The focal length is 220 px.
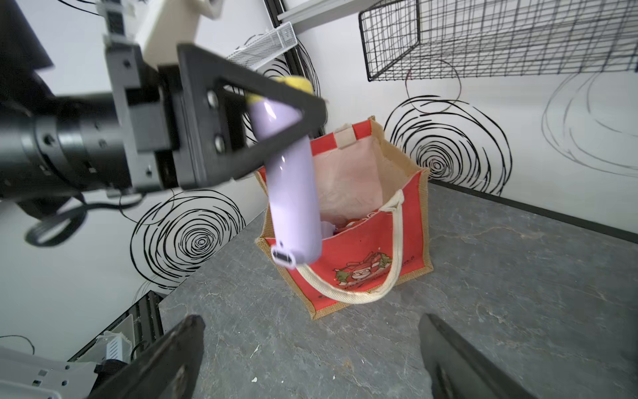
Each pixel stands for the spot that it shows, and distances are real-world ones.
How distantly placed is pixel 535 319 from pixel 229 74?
48.6 cm

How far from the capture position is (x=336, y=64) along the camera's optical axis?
655 millimetres

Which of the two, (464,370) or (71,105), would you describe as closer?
(464,370)

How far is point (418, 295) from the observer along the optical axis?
15.99 inches

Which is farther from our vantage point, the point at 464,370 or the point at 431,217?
the point at 431,217

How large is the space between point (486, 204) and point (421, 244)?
0.219 metres

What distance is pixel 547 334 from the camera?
31.4cm

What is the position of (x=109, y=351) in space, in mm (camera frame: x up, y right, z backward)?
(-354, -504, -553)

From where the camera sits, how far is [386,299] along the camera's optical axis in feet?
1.379

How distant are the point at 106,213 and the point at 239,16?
0.589 metres

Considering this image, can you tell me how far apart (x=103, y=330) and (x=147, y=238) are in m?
0.269

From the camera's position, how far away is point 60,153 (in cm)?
12.2

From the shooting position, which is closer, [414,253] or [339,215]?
[414,253]

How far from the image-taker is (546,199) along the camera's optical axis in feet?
1.466

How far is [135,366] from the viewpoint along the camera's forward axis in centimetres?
6.6

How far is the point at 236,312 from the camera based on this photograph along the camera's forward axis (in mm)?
515

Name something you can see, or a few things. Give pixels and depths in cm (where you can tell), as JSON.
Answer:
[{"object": "tote bag", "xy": [366, 248], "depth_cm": 31.2}, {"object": "wire basket", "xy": [483, 37]}]

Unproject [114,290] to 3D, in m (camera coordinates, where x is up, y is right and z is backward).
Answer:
(-0.235, -0.542, -0.610)
